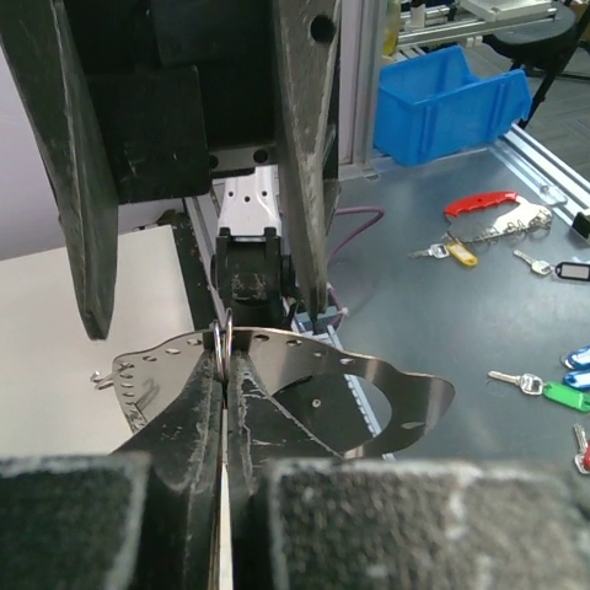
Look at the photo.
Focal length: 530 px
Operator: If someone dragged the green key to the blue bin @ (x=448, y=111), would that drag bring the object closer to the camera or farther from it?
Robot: farther
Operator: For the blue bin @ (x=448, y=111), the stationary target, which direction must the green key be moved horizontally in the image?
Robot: left
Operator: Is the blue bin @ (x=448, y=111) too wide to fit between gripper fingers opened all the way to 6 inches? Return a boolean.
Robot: true
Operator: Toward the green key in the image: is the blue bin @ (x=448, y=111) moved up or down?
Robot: down
